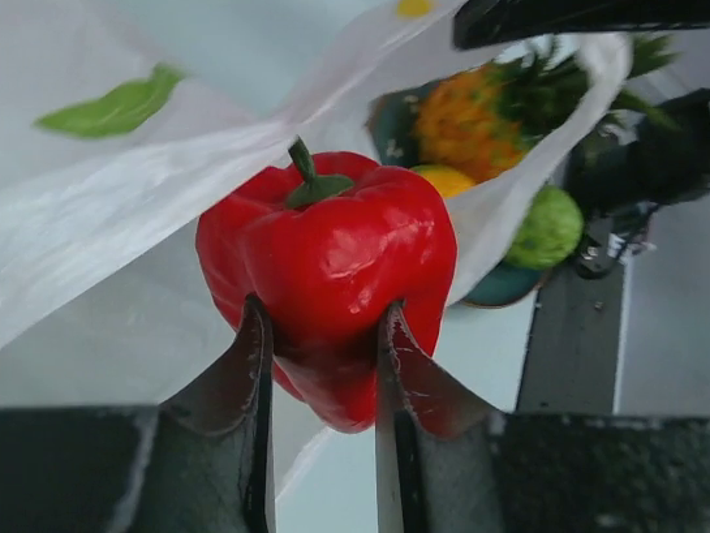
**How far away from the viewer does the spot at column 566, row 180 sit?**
55.1cm.

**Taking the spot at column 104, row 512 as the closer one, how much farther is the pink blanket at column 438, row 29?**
The camera can't see the pink blanket from here.

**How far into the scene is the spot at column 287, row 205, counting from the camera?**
13.8cm.

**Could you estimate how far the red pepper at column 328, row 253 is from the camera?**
11.7cm.

